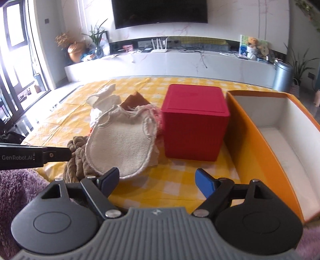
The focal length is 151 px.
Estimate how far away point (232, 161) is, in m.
0.284
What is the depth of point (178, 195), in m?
0.242
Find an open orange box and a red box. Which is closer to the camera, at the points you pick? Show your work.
Open orange box: at (279, 140), depth ≈ 30.5 cm
Red box: at (193, 124), depth ≈ 23.7 cm
Depths: 23.7 < 30.5
Closer to the camera: red box
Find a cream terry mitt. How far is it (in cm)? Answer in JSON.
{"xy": [120, 144], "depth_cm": 26.0}
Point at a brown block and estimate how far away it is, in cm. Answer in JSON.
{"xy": [133, 100], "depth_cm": 39.0}
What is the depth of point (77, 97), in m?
0.598
